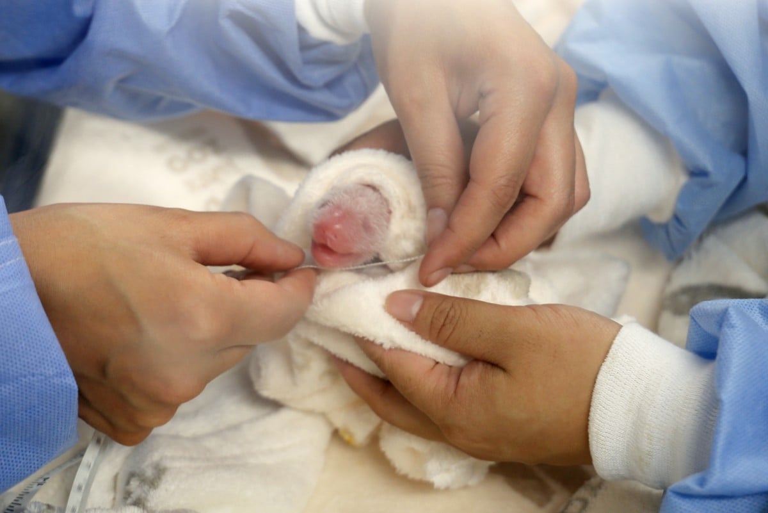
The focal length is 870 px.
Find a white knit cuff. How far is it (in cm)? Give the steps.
Position in the image: (652, 411)
Opposite edges: (649, 485), (653, 334)
Size in the image = sqrt((653 - 649)^2 + (485 - 334)^2) = 151 px
Physical size: about 7.2 cm
Distance = focal length * physical size / size in the image = 870 * 7.2 / 151 = 41.5 cm
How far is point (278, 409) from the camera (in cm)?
50.6
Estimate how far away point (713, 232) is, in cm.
59.3
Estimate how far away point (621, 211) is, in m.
0.570
